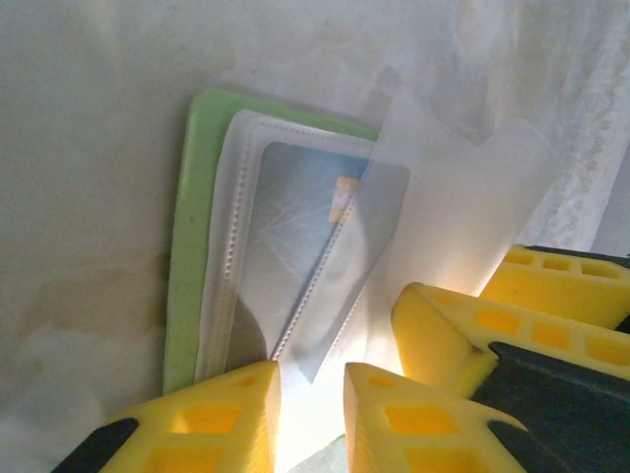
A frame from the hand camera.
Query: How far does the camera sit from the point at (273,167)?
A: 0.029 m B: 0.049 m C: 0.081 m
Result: C
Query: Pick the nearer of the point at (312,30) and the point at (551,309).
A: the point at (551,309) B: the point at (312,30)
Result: B
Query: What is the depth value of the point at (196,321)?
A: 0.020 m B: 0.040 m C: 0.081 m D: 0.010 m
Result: C
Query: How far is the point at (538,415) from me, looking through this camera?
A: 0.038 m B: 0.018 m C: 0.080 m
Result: C
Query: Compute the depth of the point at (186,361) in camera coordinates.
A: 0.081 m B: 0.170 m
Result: A
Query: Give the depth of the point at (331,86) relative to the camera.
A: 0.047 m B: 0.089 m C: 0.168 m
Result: B
